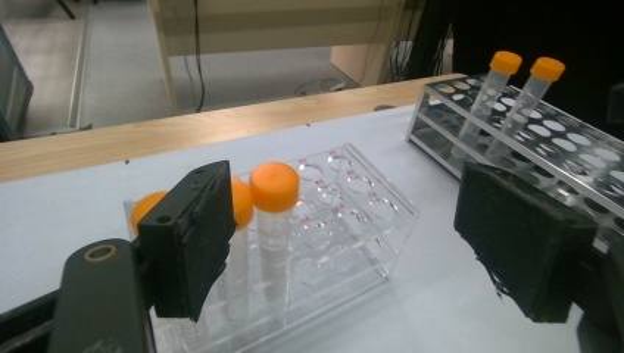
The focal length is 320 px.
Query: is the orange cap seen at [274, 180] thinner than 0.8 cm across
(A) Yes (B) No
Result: B
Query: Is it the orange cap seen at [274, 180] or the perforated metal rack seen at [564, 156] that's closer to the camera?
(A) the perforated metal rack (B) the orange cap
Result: B
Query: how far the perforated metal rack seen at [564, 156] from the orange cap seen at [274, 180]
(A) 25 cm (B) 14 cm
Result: A
